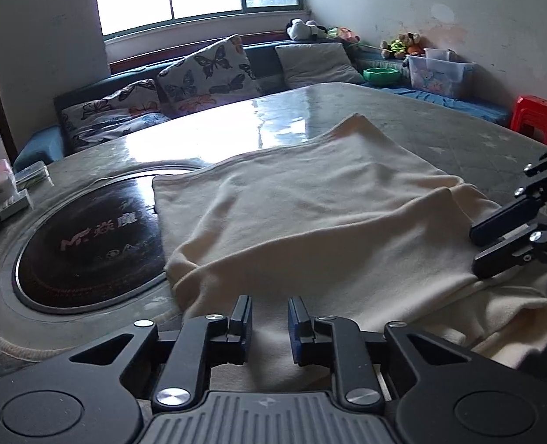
Looking through the camera, the spot at x=367, y=15 is about 2.29 metres away.
The distance from the camera to the spot at x=319, y=155 comes out to 0.37 metres.
The photo places the dark inset hotplate at pixel x=92, y=250 at a depth of 0.27 metres.
Depth comparison of the spot at x=447, y=14 and the spot at x=342, y=63: the farther is the spot at x=342, y=63.
The distance from the camera to the spot at x=32, y=159 is 1.08 metres.
The distance from the camera to the spot at x=69, y=8 comes out to 1.40 metres.
A straight line from the dark inset hotplate at pixel x=92, y=250 to the spot at x=69, y=8 would be 2.08 metres long.
